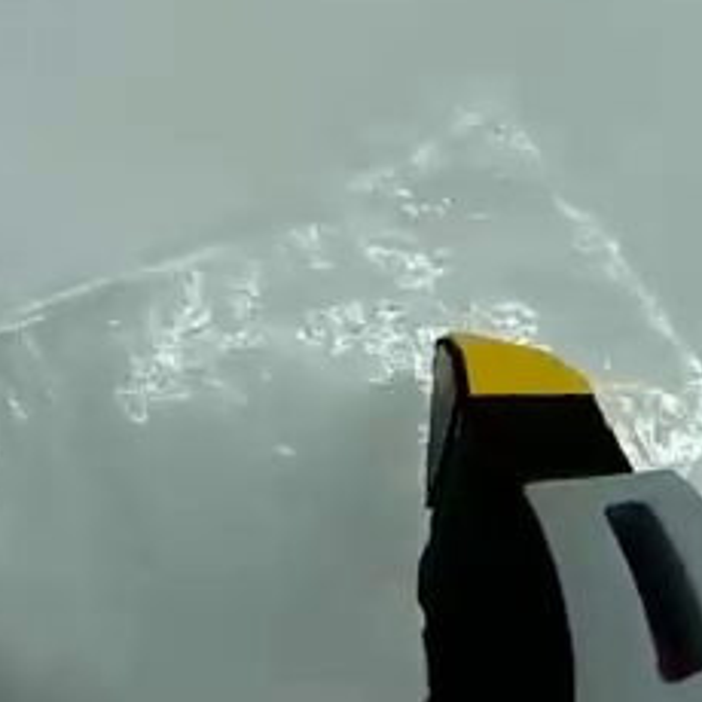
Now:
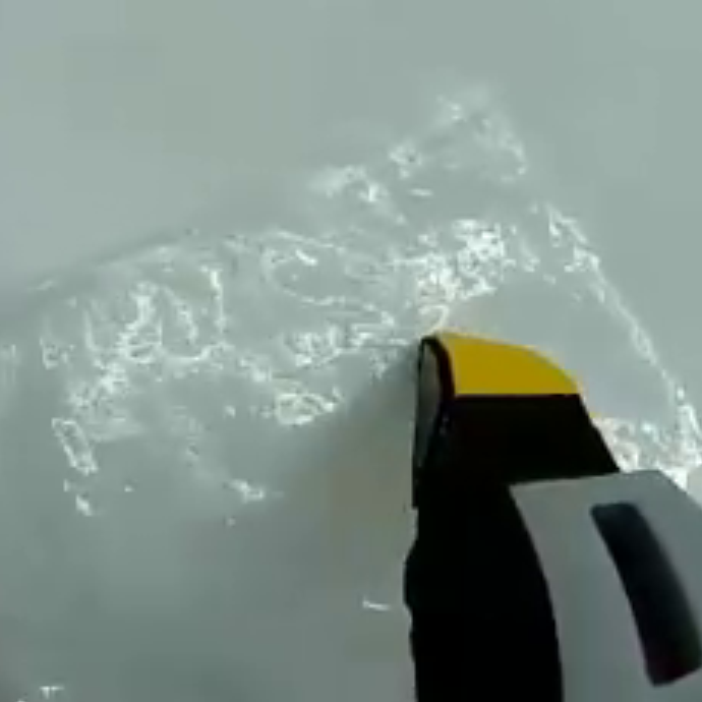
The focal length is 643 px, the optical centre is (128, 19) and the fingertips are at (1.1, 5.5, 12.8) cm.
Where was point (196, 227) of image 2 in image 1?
[227, 234]
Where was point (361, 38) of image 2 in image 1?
[389, 52]
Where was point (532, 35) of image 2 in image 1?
[553, 36]
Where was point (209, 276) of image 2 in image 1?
[239, 280]
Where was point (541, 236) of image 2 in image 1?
[557, 228]
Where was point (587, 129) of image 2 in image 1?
[605, 124]
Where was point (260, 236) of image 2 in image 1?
[287, 241]
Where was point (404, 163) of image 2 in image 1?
[426, 165]
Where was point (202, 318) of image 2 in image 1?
[234, 322]
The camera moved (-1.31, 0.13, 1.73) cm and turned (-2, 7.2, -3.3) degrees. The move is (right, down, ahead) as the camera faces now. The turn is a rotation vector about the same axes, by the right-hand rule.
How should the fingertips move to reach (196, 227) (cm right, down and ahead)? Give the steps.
In image 1: (227, 234)
Lens distortion: small
Corrected for the turn = (227, 234) rotated by (2, -7.2, 3.3) degrees = (133, 210)
Shift in x = 133 - 196 = -63 px
Pixels from centre = 133 - 128 = 5 px
Depth = (focal length * move right - pixels from centre * move ahead) / shift = (643 * (-1.31) - 5 * 1.73) / (-63) = (-842.33 - 8.65) / (-63) = -850.98 / (-63) = 13.5 cm
Right of the camera ≈ 1.5 cm
Down from the camera ≈ 4.5 cm
Offset = (right, down, depth) - fingertips = (1.5, 4.5, 13.5) - (1.1, 5.5, 12.8) = (0.4, -1.0, 0.7) cm
Would closing now pinch that exact spot? maybe
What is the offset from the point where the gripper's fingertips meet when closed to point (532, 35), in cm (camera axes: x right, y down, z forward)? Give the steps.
In image 1: (553, 36)
Lens distortion: too large to triangulate
Depth by eye ≈ 18.9 cm
Right of the camera ≈ 13.9 cm
Down from the camera ≈ 0.5 cm
Offset = (right, down, depth) - fingertips = (13.9, 0.5, 18.9) - (1.1, 5.5, 12.8) = (12.8, -5.0, 6.1) cm
Would closing now pinch that exact spot? no
